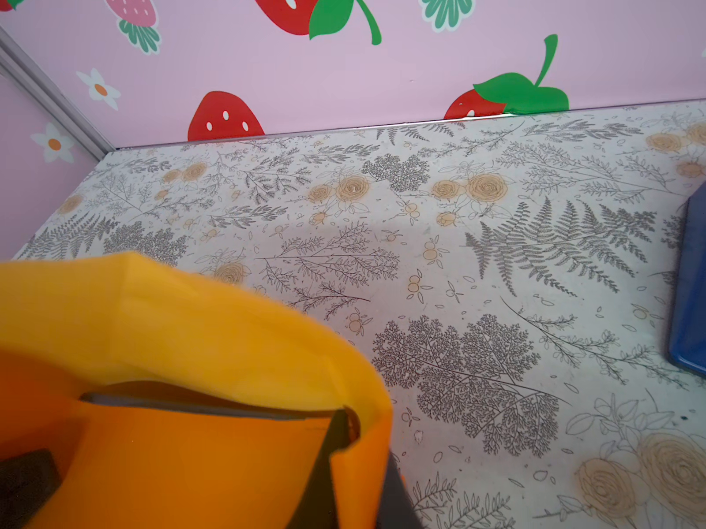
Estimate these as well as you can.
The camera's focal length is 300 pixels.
Q: From the camera's viewpoint, is the spot at pixel (x=411, y=378) closer in than the spot at pixel (x=697, y=70)?
A: Yes.
Q: What is the distance between the camera and the spot at pixel (x=656, y=153) in cm? No need to be exact. Leave out the unit.
A: 29
Q: Please report the distance between the lens and the spot at pixel (x=118, y=130). Measure in cm. No need to be exact. Leave out the unit.
A: 55
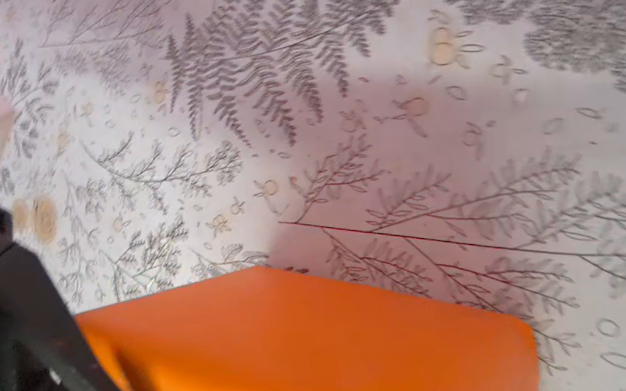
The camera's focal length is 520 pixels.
Q: From the camera's viewpoint, is the spot at pixel (x=171, y=74) closer in than the spot at pixel (x=305, y=146)?
A: No.
Q: What is the distance between the camera and the spot at pixel (x=615, y=389) in cm? No need to be exact. Leave out the unit.
A: 22
Q: Please report the distance between the lens and the spot at pixel (x=561, y=124). Measure in cm. No need to be exact. Leave out the unit.
A: 23
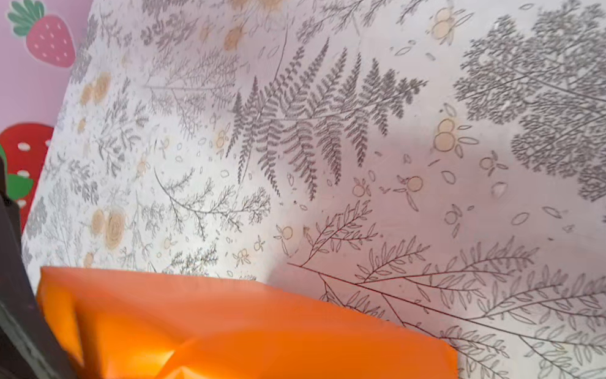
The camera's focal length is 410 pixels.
Q: From the camera's viewpoint, is the spot at pixel (x=101, y=11) closer in than the spot at pixel (x=326, y=185)?
A: No.
Q: What is the distance between the camera and the spot at pixel (x=377, y=82) in cm? No need to be exact. Leave out the unit.
A: 25
Q: Please report the distance between the lens and the spot at pixel (x=480, y=256). Measure in cm. No need to be exact. Leave out the unit.
A: 19
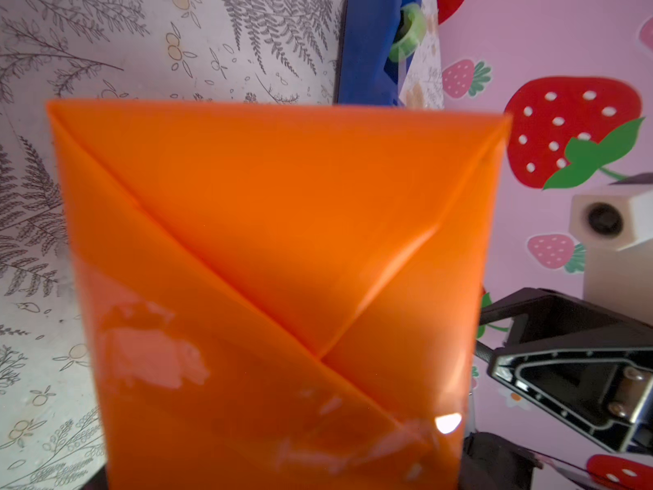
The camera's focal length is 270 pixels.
Q: From the camera's viewpoint, is the spot at pixel (x=514, y=34) closer in than the spot at pixel (x=532, y=297)?
A: No.
Q: What is the distance between the camera and the spot at pixel (x=46, y=18) in cm? No need to be exact. Leave out the unit.
A: 14
Q: Please report the distance between the lens and the spot at pixel (x=332, y=54). Measure in cm. No need to be exact. Leave out the unit.
A: 32
